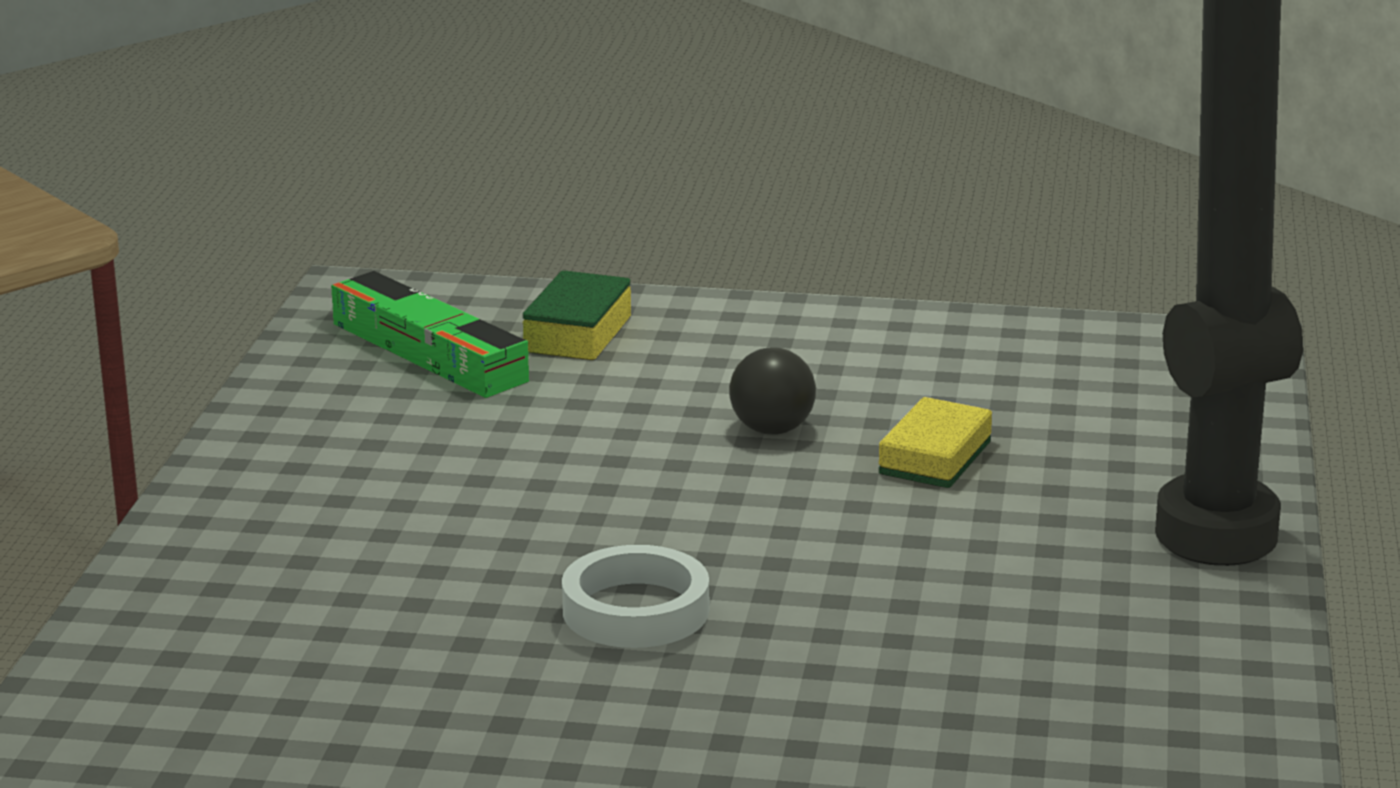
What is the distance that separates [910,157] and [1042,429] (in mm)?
2643

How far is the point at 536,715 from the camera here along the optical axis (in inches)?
69.71

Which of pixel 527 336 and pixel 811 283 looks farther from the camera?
pixel 811 283

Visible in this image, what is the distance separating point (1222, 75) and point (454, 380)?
696mm

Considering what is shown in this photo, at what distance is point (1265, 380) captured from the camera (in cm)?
190.9

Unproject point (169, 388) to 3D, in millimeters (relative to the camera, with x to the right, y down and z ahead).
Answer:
(-746, -8, 3921)

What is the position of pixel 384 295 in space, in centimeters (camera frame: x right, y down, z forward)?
(-26.0, -8.1, 229.3)

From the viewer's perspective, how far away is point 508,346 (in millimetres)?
2199

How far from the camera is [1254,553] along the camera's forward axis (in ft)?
6.370

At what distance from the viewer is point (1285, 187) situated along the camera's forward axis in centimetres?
461.1

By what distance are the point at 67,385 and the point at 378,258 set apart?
23.90 inches

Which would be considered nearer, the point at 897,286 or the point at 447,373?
the point at 447,373

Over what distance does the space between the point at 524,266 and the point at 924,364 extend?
2123 millimetres

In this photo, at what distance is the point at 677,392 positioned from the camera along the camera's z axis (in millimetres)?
2207

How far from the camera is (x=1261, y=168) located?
1.848 meters

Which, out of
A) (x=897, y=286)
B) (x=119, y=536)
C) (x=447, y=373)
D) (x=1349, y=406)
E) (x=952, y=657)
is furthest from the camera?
(x=897, y=286)

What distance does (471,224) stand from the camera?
14.698 feet

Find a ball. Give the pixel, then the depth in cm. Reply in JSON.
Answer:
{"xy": [772, 390], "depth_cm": 209.6}
